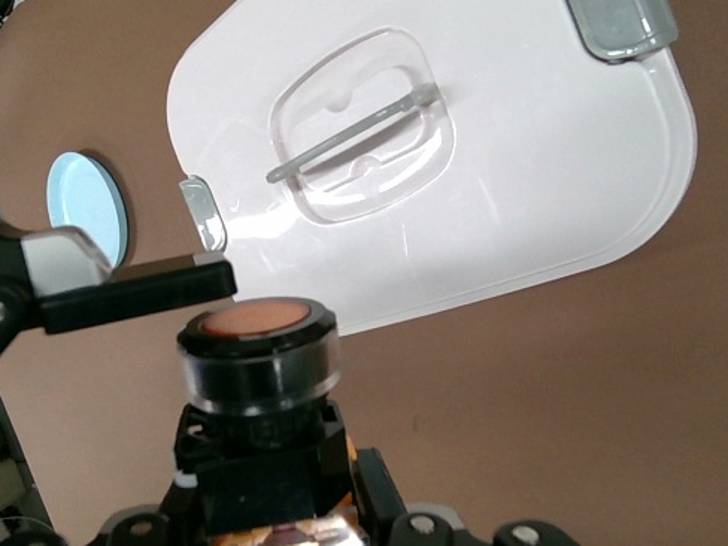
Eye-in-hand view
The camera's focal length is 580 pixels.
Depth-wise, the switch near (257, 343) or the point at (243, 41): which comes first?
The switch near (257, 343) is closer to the camera.
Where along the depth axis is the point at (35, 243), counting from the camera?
The depth is 15.0 cm.
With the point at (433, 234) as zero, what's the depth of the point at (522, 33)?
-5.9 cm, approximately.
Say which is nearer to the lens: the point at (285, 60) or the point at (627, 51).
The point at (627, 51), it seems.
